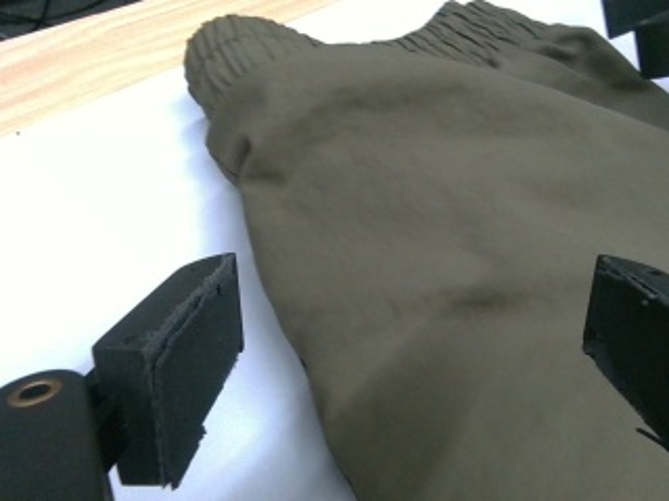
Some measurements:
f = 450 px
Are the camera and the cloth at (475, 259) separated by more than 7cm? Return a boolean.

True

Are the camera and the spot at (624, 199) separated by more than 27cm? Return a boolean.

False

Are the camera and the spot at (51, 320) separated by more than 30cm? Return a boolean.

False

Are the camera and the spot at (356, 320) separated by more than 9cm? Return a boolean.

True

